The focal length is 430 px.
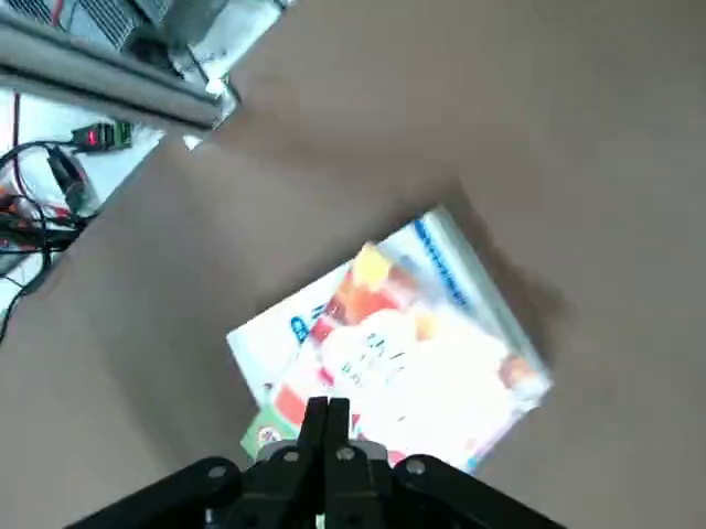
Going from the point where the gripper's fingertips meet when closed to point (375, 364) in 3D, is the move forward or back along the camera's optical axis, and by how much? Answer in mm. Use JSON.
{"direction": "forward", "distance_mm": 197}

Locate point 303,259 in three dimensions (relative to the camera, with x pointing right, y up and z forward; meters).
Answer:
(-0.051, 0.007, 0.435)

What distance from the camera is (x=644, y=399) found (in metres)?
0.333

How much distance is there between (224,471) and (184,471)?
0.033 feet

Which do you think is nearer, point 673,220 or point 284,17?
point 673,220

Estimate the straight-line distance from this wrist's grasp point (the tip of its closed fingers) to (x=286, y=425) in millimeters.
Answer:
266

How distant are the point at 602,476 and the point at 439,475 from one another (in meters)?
0.336

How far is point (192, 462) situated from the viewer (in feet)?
1.723

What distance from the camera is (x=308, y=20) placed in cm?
40.9

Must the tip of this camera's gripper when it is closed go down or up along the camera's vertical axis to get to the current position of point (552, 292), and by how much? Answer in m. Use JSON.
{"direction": "up", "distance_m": 0.033}

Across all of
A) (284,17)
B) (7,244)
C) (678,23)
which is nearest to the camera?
(678,23)

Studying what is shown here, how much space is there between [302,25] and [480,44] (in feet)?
0.565

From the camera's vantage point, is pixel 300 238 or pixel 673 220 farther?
pixel 300 238

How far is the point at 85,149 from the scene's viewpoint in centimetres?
54.3

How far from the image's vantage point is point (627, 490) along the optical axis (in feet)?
1.127

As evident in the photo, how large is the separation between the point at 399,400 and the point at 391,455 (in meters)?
0.049

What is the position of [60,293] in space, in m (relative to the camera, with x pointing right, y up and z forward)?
(-0.409, -0.038, 0.589)

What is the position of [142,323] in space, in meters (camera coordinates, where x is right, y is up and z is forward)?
(-0.265, -0.071, 0.532)

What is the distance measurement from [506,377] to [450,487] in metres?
0.242

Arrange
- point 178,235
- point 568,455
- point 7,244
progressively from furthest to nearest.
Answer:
point 7,244
point 178,235
point 568,455

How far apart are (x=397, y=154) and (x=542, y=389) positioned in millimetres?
230

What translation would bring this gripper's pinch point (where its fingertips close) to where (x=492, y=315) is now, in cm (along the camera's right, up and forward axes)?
(11.3, 1.7, 16.8)

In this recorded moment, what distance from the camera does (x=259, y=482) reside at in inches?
3.84

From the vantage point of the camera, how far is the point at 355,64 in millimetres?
394

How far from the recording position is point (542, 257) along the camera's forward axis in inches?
13.81

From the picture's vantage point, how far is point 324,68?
0.407 m

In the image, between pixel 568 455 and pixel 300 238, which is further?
pixel 300 238
